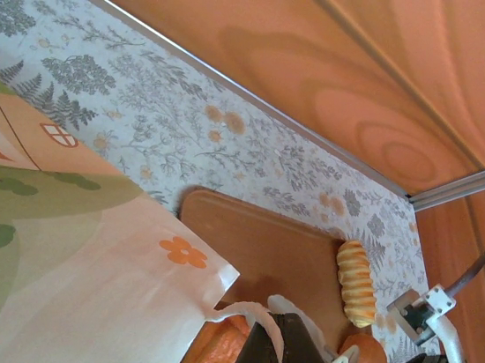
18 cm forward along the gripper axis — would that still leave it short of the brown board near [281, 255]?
Yes.
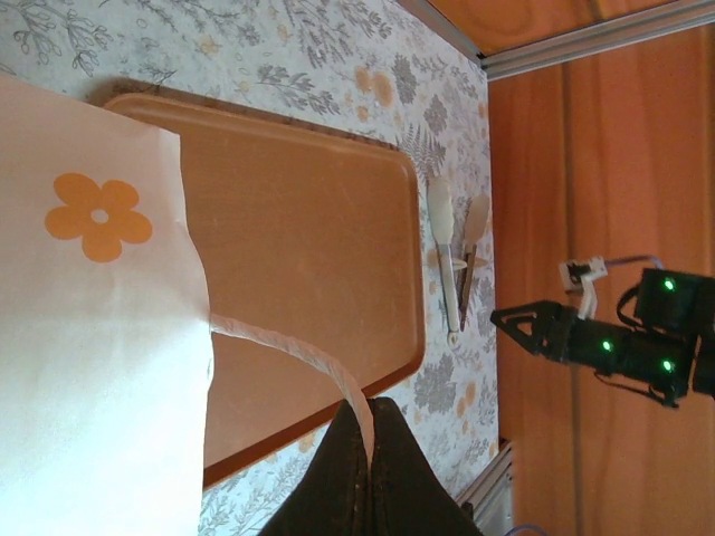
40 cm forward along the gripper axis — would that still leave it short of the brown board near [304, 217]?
No.
